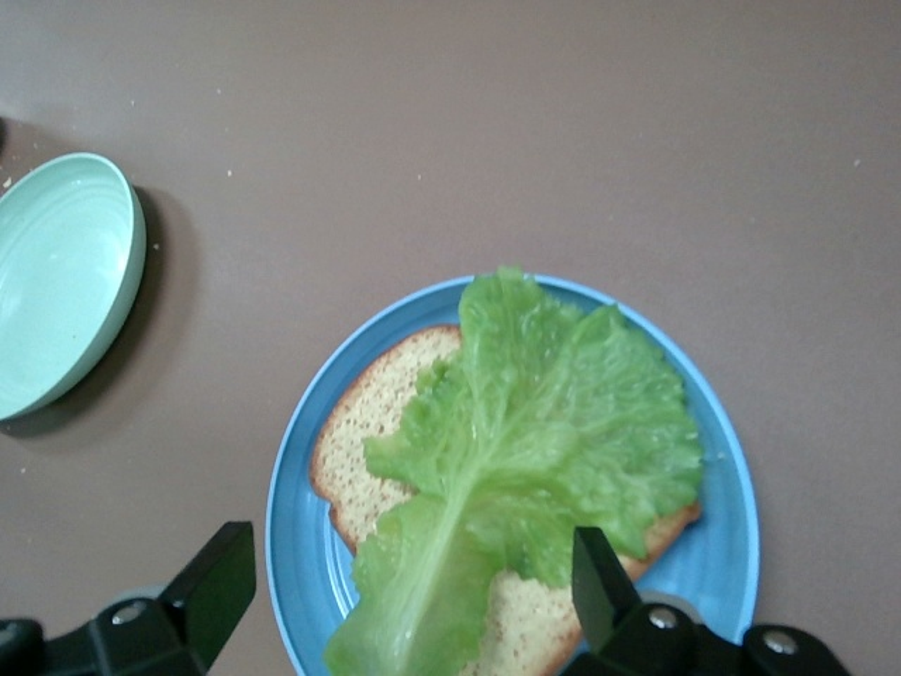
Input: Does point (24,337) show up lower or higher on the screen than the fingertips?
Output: In the picture, point (24,337) appears higher than the fingertips.
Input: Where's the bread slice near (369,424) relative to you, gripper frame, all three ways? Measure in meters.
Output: The displacement from the fingertips to the bread slice near (369,424) in the end-effector frame is 0.026 meters to the left, 0.014 meters up and 0.079 meters forward.
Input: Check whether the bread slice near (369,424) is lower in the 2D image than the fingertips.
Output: No.
